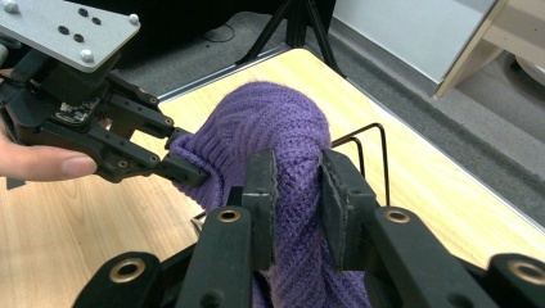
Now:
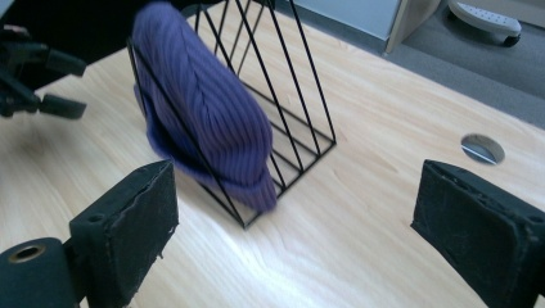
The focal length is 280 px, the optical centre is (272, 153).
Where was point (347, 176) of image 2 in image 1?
out of view
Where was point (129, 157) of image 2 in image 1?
[170, 245]
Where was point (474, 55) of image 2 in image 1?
[534, 115]
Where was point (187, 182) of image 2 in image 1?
hidden
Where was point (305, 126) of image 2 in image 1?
hidden
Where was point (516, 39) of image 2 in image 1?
out of view
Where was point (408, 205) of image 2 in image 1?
out of view
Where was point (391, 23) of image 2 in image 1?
[448, 68]
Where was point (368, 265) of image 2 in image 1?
out of view
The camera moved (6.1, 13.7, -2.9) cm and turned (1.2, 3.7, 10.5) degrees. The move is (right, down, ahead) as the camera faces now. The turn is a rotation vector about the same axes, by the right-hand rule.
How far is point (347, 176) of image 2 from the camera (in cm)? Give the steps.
Match in image 1: out of view, so can't triangulate
Estimated depth ~ 32.8 cm
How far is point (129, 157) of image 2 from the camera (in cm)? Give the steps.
Match in image 1: (170, 245)
Lens distortion: small
With the camera's turn undone = (170, 245) rotated by (-1.2, -3.7, -10.5) degrees = (168, 273)
Shift in y = 273 - 157 = 116 px
Pixels from centre = 273 - 153 = 120 px
Depth = (focal length * move down - pixels from centre * move ahead) / shift = (280 * 13.7 - 120 * (-2.9)) / 116 = (3836 - (-348)) / 116 = 4184 / 116 = 36.1 cm
